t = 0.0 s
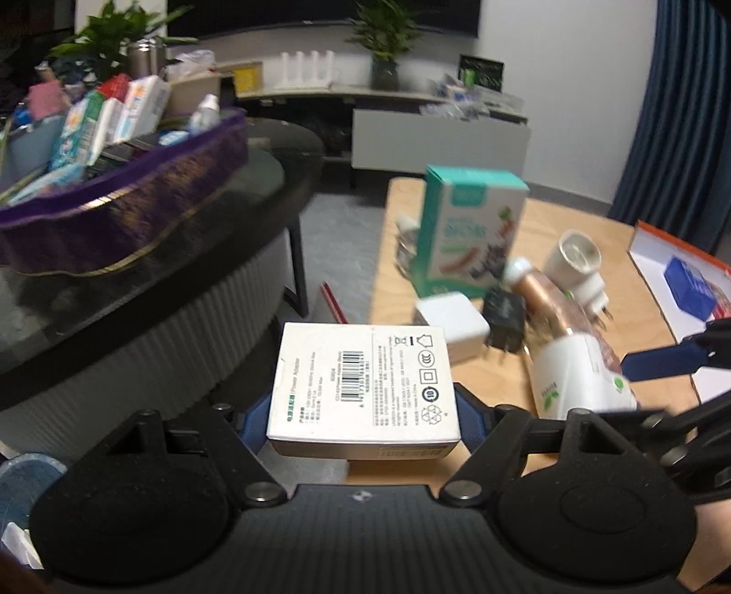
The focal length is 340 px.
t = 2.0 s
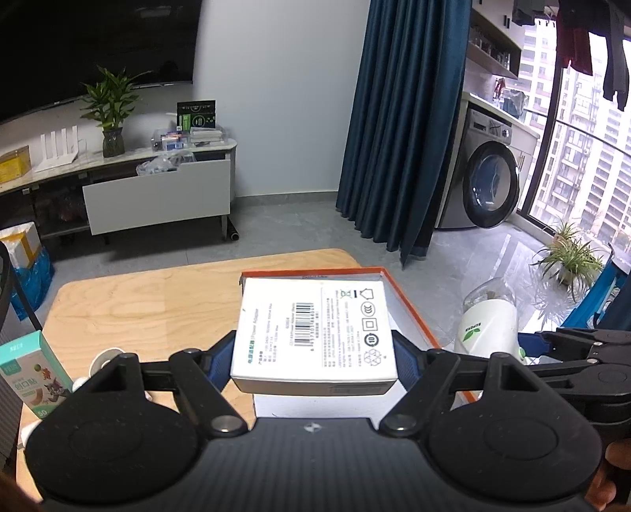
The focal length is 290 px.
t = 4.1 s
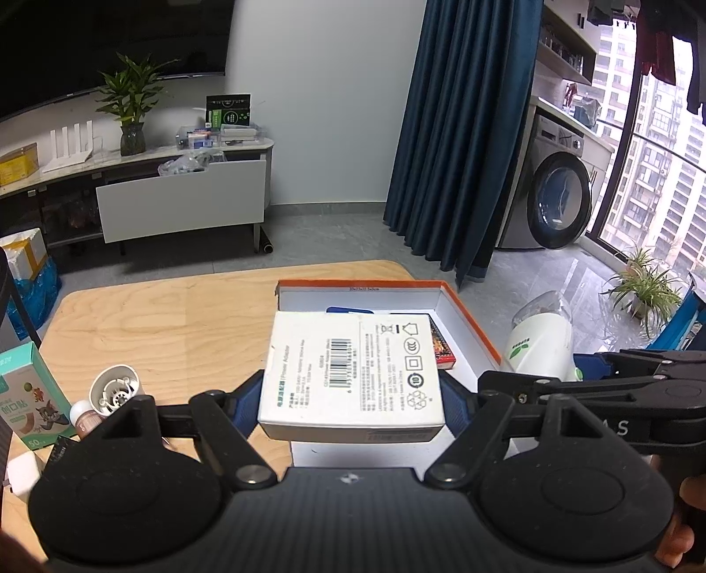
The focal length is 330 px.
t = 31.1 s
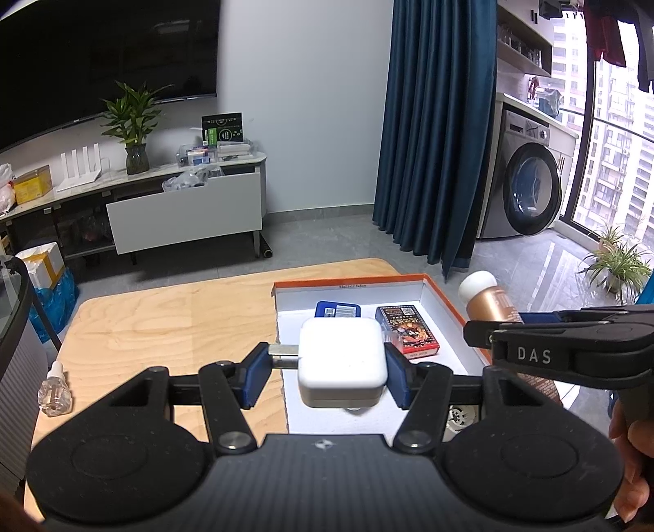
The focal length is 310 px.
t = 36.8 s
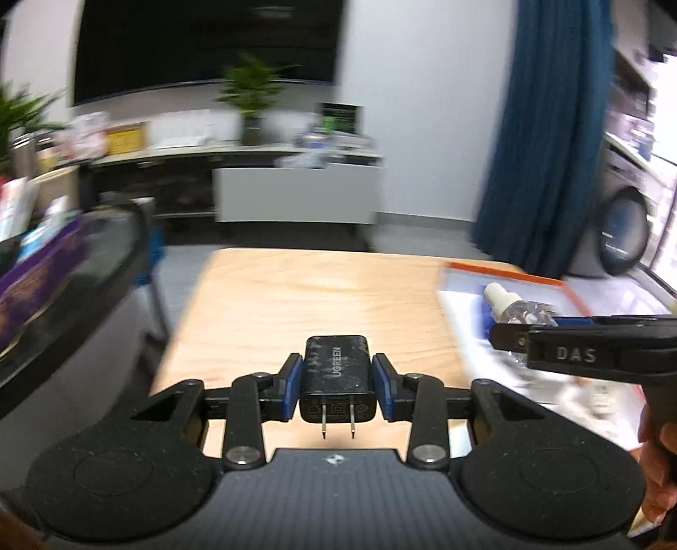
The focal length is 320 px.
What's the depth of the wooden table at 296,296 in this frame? approximately 42.3 cm
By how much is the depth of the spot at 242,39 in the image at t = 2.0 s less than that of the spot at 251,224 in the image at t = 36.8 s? 44.0 cm
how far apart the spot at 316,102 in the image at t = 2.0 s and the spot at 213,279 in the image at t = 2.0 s approximately 139.5 cm
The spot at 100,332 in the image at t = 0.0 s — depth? approximately 16.4 cm
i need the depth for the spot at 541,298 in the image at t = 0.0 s approximately 23.9 cm
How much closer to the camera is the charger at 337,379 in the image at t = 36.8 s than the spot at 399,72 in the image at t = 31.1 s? 111.3 cm
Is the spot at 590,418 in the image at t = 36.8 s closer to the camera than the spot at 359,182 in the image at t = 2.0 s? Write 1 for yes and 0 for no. 1
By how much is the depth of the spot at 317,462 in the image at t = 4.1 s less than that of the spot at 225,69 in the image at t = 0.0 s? 78.3 cm
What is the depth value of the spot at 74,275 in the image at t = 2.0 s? approximately 96.5 cm
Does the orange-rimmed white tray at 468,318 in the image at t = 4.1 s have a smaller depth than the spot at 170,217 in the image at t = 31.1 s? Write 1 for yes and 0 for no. 1
